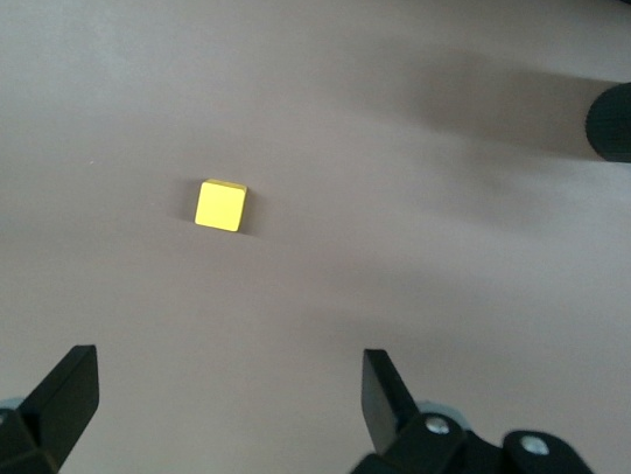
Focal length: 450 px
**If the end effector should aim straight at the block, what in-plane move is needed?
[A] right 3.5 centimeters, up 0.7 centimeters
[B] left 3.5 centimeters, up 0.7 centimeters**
B

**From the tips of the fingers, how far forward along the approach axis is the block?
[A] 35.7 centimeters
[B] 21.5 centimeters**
A

